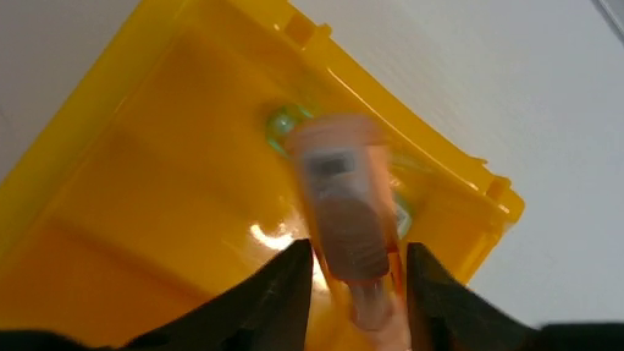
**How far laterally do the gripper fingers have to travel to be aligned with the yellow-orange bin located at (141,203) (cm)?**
left by 9.0

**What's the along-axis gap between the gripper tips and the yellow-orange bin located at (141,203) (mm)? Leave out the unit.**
38

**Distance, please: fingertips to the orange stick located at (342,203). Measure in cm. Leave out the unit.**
2.6

